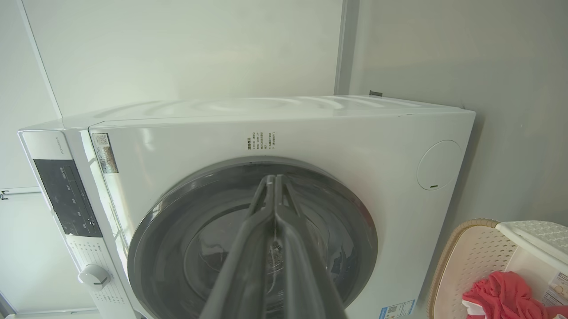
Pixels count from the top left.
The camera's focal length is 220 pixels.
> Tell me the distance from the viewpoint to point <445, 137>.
12.7 in
